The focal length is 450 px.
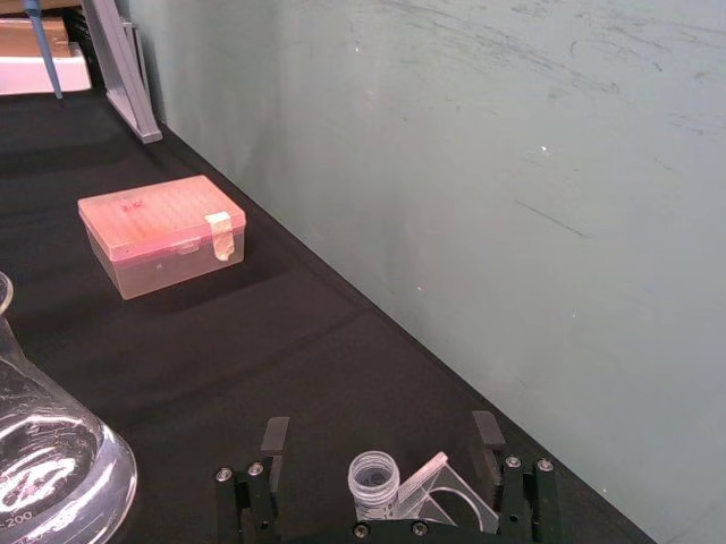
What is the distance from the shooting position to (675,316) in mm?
564

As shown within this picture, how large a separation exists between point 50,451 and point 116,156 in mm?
442

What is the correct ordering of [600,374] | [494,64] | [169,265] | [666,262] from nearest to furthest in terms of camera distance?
[169,265]
[666,262]
[494,64]
[600,374]

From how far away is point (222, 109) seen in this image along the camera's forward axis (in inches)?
49.42

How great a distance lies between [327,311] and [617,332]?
1.511 ft

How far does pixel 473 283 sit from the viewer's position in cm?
79.7

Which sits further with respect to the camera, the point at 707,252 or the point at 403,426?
the point at 707,252

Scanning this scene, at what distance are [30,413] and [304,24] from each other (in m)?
0.886

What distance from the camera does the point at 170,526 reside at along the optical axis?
24.5 centimetres

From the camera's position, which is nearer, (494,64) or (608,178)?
(608,178)

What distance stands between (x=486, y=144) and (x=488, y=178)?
52 millimetres

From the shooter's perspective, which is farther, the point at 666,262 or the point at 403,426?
the point at 666,262

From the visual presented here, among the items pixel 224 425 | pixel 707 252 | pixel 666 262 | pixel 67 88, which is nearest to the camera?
pixel 224 425

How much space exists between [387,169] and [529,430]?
0.556 metres

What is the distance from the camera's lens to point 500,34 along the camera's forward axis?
606 millimetres

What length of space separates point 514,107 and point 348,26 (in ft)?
1.193

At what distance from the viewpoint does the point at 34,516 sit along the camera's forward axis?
19.6 centimetres

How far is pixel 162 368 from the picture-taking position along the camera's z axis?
324 millimetres

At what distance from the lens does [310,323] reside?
380 mm

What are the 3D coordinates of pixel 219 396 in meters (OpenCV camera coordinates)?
(-0.100, 0.087, 0.314)

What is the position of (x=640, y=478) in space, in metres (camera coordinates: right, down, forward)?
(0.433, 0.320, 0.687)

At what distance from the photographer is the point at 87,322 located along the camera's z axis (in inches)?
13.71

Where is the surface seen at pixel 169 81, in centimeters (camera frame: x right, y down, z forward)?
(-63.1, -63.3, 145.9)
